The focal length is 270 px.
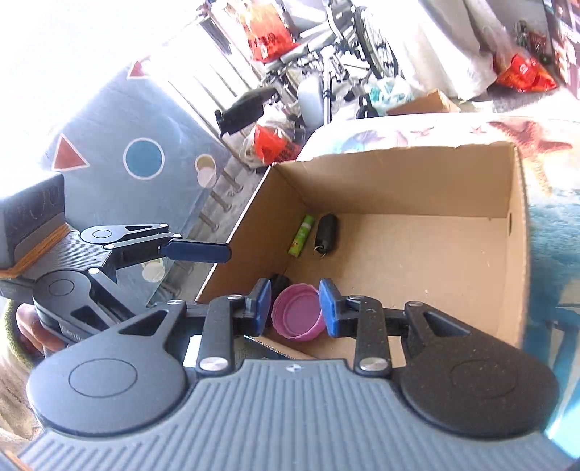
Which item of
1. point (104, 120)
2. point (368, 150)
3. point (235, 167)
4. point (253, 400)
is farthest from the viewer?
point (235, 167)

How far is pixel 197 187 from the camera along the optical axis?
1495 millimetres

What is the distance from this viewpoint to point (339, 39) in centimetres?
105.1

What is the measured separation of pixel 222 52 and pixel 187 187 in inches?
39.22

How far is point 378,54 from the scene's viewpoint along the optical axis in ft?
4.05

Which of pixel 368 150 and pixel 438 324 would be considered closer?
pixel 438 324

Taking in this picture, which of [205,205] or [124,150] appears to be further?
[205,205]

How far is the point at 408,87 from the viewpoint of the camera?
42.60 inches

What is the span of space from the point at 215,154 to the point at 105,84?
0.80 m

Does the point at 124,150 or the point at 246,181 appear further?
the point at 246,181

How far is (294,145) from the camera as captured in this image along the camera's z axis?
56.04 inches

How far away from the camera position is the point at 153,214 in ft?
4.29

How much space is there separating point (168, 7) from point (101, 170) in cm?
115.8

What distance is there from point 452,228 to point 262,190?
26.4cm

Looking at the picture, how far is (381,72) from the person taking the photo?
1263 millimetres

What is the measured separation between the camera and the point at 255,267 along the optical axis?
1.238ft

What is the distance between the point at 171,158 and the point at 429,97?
136.1cm

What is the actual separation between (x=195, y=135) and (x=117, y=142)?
0.47m

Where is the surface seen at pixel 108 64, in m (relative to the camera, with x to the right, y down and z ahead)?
(-1.020, -0.872, 1.038)

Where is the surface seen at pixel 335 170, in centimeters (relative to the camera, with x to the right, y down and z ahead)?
(5.3, -7.0, 35.0)

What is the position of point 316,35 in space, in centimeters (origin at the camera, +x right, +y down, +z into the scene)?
(11.4, -98.1, 117.5)

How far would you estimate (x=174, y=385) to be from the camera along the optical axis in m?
0.05

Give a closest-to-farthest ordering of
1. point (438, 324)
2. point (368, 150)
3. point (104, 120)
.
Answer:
point (438, 324) < point (368, 150) < point (104, 120)
